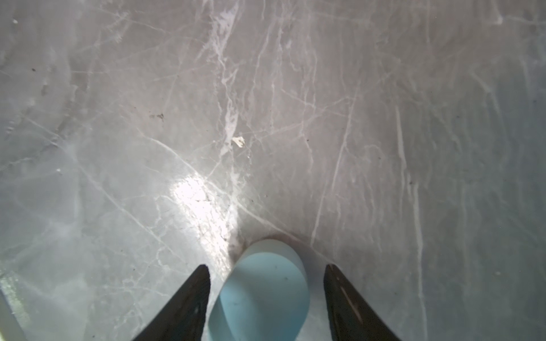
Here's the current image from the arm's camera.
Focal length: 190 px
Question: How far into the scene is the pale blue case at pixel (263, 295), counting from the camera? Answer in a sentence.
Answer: The camera depth at the pale blue case at pixel (263, 295) is 0.090 meters.

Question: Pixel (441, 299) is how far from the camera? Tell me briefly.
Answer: Pixel (441, 299) lies at roughly 0.103 meters from the camera.

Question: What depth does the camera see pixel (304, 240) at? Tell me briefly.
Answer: The picture puts pixel (304, 240) at a depth of 0.111 meters.

